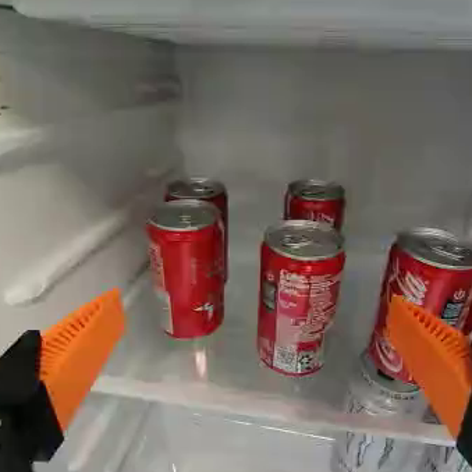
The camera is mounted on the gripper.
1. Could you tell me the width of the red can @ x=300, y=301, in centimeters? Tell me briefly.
For the red can @ x=300, y=301, the width is 5 cm.
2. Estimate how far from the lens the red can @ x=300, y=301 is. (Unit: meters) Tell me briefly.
The z-distance from the camera to the red can @ x=300, y=301 is 0.21 m.
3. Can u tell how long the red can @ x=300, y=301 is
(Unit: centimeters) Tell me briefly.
At full length, the red can @ x=300, y=301 measures close to 11 cm.
